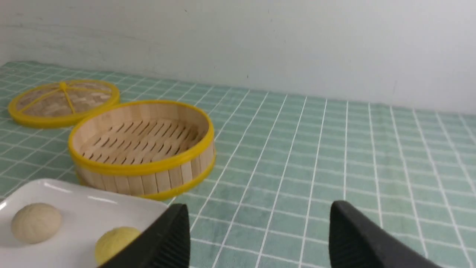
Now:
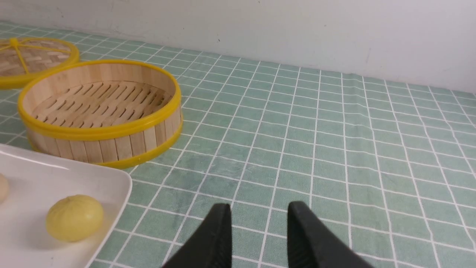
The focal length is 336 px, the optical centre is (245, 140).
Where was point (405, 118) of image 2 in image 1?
[436, 147]
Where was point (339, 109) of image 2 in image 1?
[368, 138]
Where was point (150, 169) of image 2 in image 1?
[187, 200]
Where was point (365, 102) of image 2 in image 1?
[395, 131]
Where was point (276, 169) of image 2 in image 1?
[308, 198]
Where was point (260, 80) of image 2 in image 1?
[288, 113]
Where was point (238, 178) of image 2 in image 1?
[270, 208]
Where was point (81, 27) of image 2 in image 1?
[121, 70]
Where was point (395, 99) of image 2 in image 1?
[425, 128]
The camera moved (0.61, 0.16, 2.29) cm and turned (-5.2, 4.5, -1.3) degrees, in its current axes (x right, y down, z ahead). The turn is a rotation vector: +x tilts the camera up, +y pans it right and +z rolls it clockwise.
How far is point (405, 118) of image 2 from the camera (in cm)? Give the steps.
In image 1: (436, 147)
Lens distortion: small
With the camera's turn undone = (436, 147) rotated by (5.2, -4.5, 1.3) degrees = (403, 121)
Parallax in y = 121 - 118 = 3 px, too small to triangulate
Depth by eye: about 64.7 cm
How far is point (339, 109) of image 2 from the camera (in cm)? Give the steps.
In image 1: (368, 138)
Lens distortion: small
With the camera's turn undone = (368, 138) rotated by (5.2, -4.5, 1.3) degrees = (340, 110)
Parallax in x = 340 - 339 = 1 px, too small to triangulate
Depth by eye: about 65.8 cm
